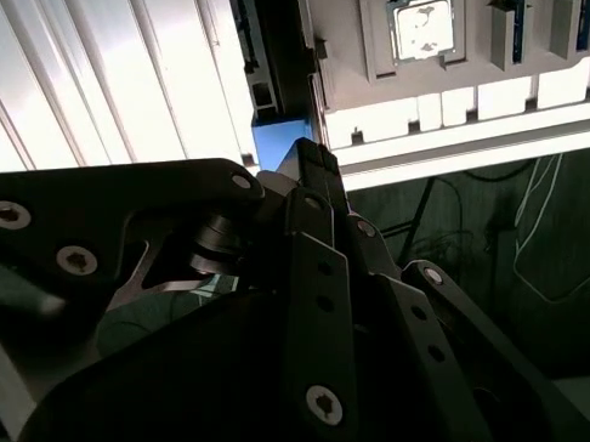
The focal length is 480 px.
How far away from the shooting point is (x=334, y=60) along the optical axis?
301 mm

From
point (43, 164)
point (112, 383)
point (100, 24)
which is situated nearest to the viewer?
point (112, 383)

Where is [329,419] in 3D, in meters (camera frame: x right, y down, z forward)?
(0.005, 0.027, 0.067)

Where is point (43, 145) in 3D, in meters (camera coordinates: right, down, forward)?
(-0.182, -0.055, 0.337)

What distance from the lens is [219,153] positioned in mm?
345

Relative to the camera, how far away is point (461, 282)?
4.970 feet

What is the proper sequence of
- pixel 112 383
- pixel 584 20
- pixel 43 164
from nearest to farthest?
pixel 112 383
pixel 584 20
pixel 43 164

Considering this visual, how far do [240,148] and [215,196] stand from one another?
24.4 centimetres

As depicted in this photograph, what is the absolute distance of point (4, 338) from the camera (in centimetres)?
7.0

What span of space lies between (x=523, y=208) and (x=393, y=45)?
1244 millimetres

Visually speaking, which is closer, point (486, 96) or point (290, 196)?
point (290, 196)

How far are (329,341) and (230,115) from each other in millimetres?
271

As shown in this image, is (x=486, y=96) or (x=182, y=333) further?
(x=486, y=96)

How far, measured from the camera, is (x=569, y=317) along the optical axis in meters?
1.636

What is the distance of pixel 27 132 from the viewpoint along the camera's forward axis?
33.2cm

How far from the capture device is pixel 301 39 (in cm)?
15.2

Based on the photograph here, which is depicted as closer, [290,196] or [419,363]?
[419,363]

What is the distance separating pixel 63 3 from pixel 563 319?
5.823 ft

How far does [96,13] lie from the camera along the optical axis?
0.289 metres

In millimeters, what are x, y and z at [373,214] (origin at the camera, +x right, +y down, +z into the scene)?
(220, -20, 1363)

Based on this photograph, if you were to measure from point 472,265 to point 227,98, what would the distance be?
4.307 feet

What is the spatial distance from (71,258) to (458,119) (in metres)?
0.309

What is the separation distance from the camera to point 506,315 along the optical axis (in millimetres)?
1605
